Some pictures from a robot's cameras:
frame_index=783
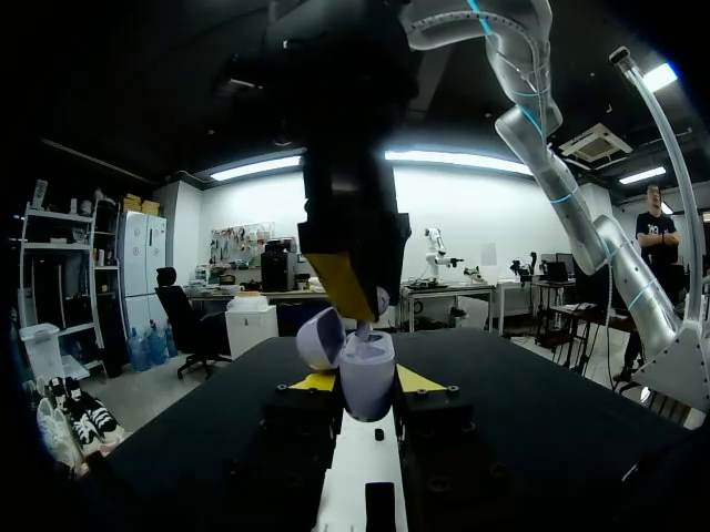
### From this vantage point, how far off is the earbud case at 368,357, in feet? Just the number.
0.3

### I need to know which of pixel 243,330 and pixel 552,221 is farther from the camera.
pixel 552,221

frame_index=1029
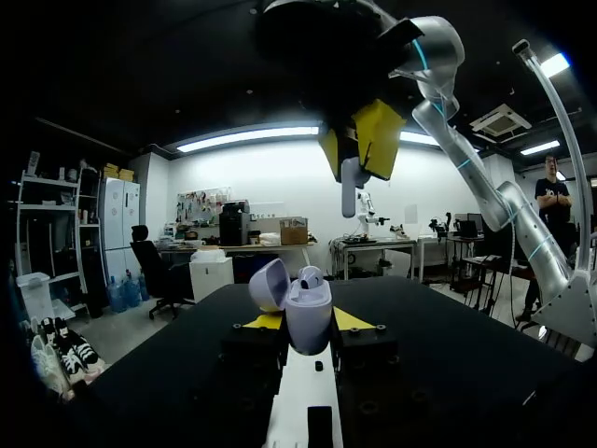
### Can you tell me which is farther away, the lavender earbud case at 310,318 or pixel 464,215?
pixel 464,215

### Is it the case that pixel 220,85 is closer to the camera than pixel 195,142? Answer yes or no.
Yes.

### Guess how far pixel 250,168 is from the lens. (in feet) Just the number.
10.2

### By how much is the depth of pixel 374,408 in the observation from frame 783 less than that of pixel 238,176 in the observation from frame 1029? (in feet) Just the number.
9.8

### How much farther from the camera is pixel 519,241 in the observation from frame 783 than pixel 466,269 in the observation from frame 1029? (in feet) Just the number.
1.7

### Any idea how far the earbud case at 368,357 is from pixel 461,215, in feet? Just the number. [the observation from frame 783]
11.2

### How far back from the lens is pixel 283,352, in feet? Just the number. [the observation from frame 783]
1.8

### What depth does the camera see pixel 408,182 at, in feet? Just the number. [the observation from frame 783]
10.3

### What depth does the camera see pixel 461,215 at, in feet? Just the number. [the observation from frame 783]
10.2

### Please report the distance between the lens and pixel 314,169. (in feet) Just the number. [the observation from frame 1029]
10.2

